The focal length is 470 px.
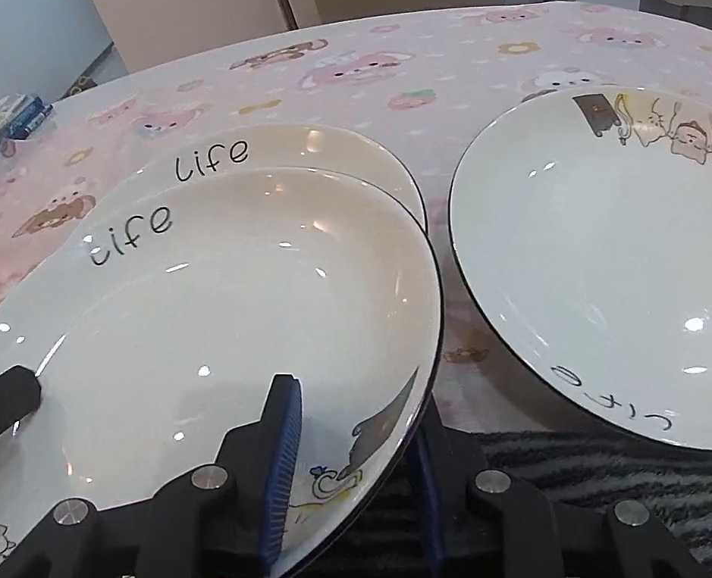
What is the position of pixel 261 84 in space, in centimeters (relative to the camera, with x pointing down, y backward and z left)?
(-17.4, -36.4, 8.1)

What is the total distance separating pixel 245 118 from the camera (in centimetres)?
33.1

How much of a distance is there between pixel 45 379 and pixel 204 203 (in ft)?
0.366

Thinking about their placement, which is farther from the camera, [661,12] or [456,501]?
[661,12]

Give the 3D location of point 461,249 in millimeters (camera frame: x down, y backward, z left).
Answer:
(-14, -165, -38)

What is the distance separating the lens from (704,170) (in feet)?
0.628

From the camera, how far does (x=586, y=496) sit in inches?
4.26

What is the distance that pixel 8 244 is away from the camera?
1.023ft

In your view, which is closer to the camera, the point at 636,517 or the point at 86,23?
the point at 636,517

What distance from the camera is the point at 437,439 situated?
9.3cm

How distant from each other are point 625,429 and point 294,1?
1.522 meters

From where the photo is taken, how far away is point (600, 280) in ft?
0.582

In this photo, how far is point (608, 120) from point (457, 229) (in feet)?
0.426

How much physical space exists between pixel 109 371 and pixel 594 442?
18.4 centimetres

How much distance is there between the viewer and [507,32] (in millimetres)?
342

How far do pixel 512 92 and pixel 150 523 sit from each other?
0.311m

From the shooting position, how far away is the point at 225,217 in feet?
0.655

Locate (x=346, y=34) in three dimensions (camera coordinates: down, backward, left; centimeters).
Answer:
(-24.2, -39.6, 0.9)

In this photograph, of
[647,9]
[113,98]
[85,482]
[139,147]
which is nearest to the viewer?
[85,482]

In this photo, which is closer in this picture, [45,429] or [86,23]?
[45,429]

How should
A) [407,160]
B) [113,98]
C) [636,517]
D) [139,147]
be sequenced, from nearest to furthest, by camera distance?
[636,517] < [407,160] < [139,147] < [113,98]

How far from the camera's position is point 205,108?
35.9 centimetres

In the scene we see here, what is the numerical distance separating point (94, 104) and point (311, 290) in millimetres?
459
